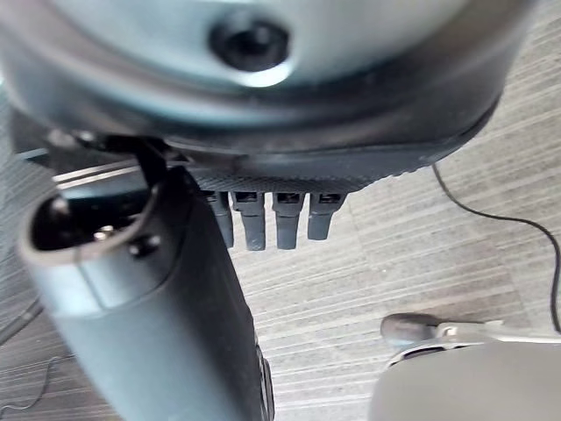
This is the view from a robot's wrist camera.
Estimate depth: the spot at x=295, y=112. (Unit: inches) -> 2.1 in
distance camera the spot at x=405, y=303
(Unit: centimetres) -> 56.3 cm
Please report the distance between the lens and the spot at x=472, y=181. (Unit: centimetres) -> 53.9 cm
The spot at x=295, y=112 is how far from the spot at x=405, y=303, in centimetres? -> 60.5 cm
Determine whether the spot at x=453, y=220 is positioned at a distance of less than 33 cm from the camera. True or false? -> false
